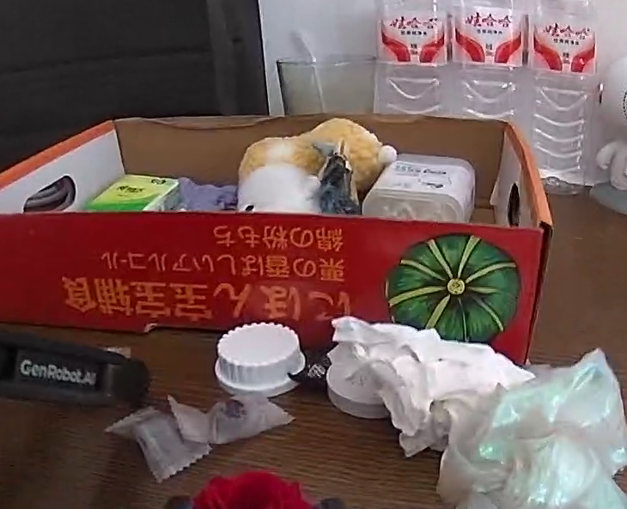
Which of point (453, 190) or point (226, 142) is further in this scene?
point (226, 142)

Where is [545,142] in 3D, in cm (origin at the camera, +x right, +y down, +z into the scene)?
(19.3, -9.8, 50.5)

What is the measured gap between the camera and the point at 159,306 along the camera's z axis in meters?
0.31

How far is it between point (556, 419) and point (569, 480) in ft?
0.06

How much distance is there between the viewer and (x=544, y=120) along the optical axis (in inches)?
19.40

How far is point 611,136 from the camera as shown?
0.49 m

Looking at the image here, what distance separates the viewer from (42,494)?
21.4 cm

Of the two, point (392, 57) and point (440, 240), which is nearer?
point (440, 240)

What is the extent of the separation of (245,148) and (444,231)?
0.884 feet

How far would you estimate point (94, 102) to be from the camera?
0.53m

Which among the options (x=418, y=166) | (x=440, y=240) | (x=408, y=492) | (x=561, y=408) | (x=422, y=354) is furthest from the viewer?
(x=418, y=166)

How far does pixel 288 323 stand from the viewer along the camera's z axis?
0.971ft

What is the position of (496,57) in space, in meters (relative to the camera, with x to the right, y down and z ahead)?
(0.147, -0.161, 0.482)

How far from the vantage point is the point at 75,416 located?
0.26 m

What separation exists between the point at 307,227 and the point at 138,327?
110mm

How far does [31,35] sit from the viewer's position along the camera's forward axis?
1.703 feet

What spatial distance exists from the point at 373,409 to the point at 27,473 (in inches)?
5.57

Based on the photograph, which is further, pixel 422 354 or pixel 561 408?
pixel 422 354

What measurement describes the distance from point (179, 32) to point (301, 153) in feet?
0.51

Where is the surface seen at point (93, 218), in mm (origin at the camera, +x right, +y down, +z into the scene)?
(-104, -19, 293)

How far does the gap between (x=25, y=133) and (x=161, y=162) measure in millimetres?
156

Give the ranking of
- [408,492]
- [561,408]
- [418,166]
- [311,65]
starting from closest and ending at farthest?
[561,408], [408,492], [418,166], [311,65]

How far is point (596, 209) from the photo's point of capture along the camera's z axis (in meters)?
0.48
